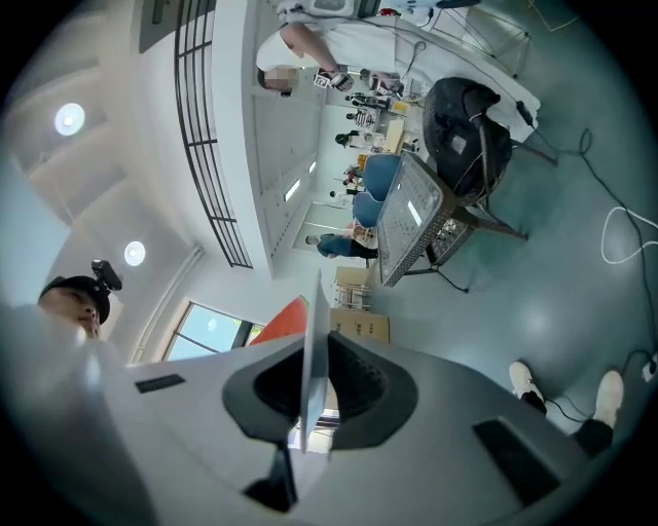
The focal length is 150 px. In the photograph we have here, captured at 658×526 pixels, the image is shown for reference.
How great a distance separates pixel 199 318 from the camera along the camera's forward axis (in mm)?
3151

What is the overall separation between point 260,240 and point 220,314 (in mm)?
2286

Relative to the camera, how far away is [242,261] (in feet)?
12.394

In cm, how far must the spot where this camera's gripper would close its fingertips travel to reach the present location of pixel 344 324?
198.6

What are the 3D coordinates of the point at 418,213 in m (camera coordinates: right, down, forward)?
(0.408, -0.209, 0.628)

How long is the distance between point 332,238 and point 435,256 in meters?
2.600

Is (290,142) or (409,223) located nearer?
(409,223)

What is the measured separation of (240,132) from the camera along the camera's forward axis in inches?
57.50

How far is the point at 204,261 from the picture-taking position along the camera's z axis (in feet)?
12.478

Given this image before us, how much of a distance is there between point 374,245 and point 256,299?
348.1 cm

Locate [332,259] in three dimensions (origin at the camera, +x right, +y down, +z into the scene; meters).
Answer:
(0.117, 0.003, 4.641)

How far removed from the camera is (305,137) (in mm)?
4487

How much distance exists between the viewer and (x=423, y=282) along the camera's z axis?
1.485m

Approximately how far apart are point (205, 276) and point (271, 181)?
3083mm

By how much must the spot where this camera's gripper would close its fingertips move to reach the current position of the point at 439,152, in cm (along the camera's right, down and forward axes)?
(58.5, -61.1, 50.2)

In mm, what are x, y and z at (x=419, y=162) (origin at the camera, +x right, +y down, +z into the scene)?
(470, -497, 653)

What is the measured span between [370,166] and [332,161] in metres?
6.164

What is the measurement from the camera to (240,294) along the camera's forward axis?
3.515m

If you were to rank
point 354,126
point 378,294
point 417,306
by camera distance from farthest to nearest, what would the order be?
point 354,126 → point 378,294 → point 417,306

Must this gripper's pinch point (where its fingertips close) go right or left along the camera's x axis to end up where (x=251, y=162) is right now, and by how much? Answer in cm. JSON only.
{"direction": "left", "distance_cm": 111.3}

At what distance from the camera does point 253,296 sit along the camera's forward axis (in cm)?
356.1

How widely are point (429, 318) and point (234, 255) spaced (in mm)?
4153

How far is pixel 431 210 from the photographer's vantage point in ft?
1.733

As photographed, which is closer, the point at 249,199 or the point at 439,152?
the point at 439,152

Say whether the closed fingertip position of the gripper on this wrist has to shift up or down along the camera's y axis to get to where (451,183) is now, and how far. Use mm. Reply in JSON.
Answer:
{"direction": "up", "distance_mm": 446}

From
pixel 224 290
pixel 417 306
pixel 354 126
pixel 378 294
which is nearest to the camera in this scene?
pixel 417 306

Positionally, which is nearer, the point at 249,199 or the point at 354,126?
the point at 249,199
